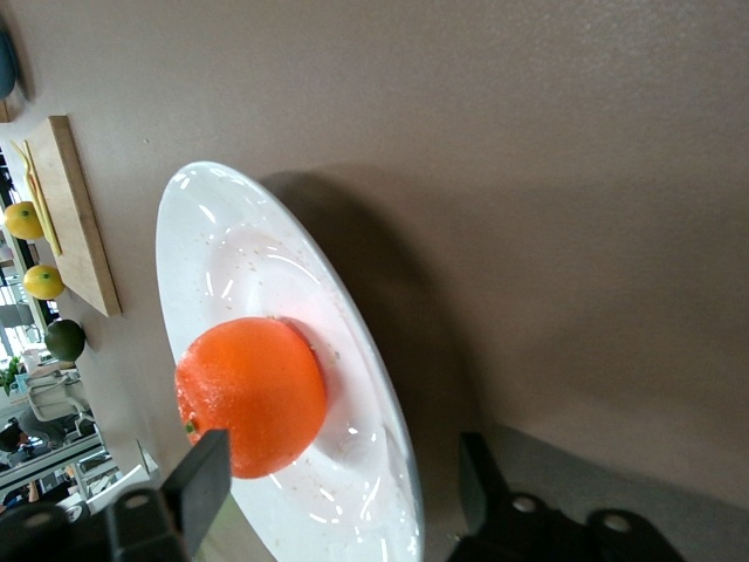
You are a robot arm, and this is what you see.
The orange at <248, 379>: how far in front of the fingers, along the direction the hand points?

2.7 cm

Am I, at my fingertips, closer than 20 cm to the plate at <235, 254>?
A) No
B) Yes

B)

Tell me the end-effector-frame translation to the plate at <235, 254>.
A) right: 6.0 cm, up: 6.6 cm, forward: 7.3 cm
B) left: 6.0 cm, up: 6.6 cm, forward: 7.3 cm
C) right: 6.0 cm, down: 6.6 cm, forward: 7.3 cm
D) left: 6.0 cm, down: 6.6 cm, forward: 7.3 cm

B)

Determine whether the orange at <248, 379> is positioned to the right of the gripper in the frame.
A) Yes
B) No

B)

